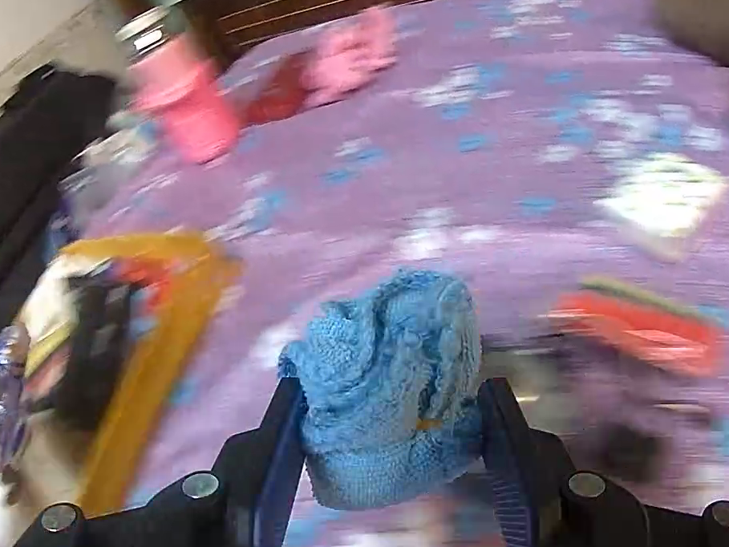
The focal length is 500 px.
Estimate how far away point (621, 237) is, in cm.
27.7
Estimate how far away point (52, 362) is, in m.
0.351
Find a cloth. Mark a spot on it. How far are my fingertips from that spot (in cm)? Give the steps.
Where the fingertips would meet: pixel (395, 399), depth ≈ 12.9 cm
Cloth: pixel (386, 365), depth ≈ 11.2 cm
Ahead = object depth − fingertip depth = 11.2 − 12.9 = -1.7 cm
Right of the fingertips ≈ -0.2 cm
Down from the fingertips ≈ -1.3 cm
Distance = √(ahead² + right² + down²) = √((-1.7)² + (-0.2)² + (-1.3)²) = 2.1 cm
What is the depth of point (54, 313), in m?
0.380
